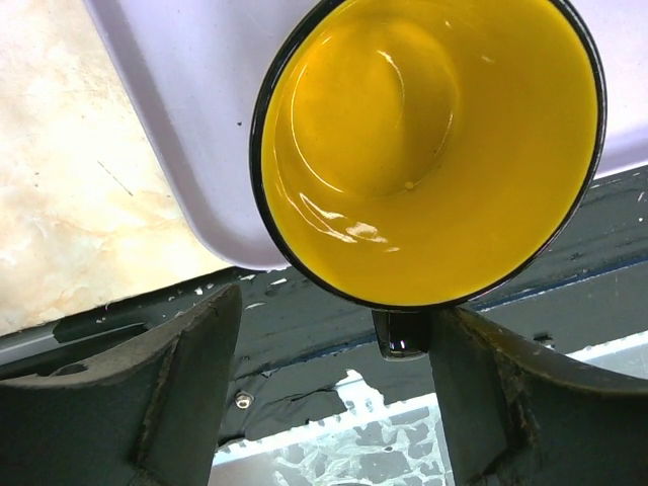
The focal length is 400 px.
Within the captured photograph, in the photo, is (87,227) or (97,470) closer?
(97,470)

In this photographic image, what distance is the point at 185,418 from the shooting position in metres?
0.095

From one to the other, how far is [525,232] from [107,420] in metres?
0.115

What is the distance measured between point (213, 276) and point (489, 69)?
15.4 cm

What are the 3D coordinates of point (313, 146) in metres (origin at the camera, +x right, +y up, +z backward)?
(-0.007, 0.041, -0.165)

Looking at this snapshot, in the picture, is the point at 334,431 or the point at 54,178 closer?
the point at 54,178

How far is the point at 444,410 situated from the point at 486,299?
0.118m

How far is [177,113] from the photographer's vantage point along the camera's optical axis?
16.5 cm

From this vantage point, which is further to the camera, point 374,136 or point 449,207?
point 374,136

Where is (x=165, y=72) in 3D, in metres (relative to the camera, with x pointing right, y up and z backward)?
(-0.066, 0.069, -0.158)

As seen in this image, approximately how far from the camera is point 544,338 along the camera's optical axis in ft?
0.766

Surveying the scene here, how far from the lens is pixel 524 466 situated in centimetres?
7.2

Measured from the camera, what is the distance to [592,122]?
0.345 ft

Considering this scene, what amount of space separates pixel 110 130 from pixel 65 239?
6.0cm

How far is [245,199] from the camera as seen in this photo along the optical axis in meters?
0.184

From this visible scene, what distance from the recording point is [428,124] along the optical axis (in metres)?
0.162

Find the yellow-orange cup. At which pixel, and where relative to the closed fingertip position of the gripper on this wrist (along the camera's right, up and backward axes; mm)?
[425,143], offset (39, 61, -16)

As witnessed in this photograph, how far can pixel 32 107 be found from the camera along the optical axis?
161 millimetres
